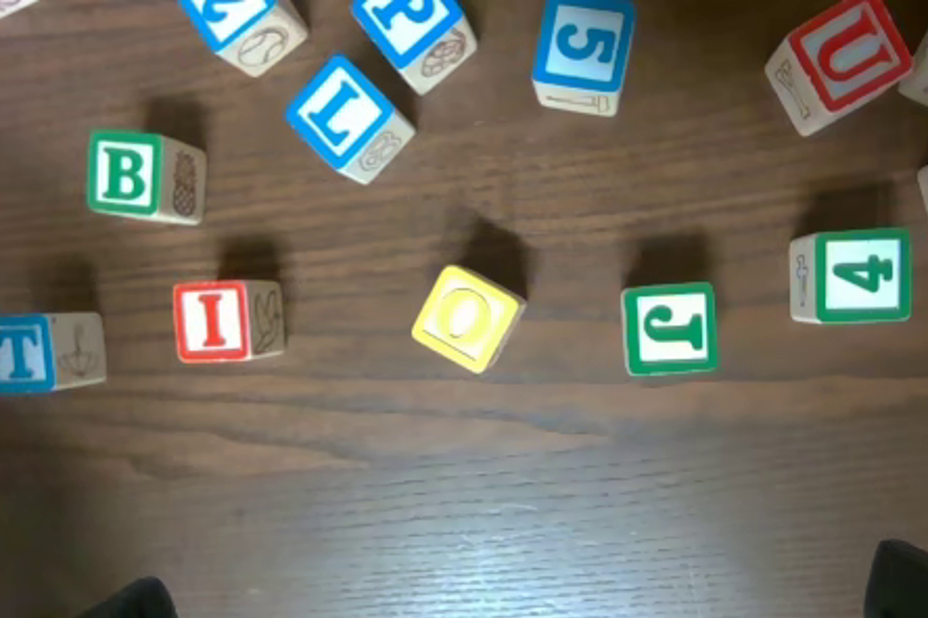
Question: Is the green cube at (x=147, y=170) found to the left or right of the yellow-faced cube at (x=473, y=310) in this wrist-cam image?
Answer: left

Question: Is the yellow-faced cube at (x=473, y=310) narrow enough to go between the gripper's fingers at their full opening of 2 centimeters?
Answer: nope

Question: The spot occupied by the green cube at (x=147, y=170) is where the green-faced cube at (x=849, y=264) needs to end up; what move in the camera's left/right, up/down and forward/back directions gets it there? [centimeters]
Answer: 24.6 to the left; 4.0 up; 2.8 forward

Question: Answer up or down. In the frame, which way is the yellow-faced cube at (x=473, y=310) from the green cube at (x=147, y=170)?
Answer: down

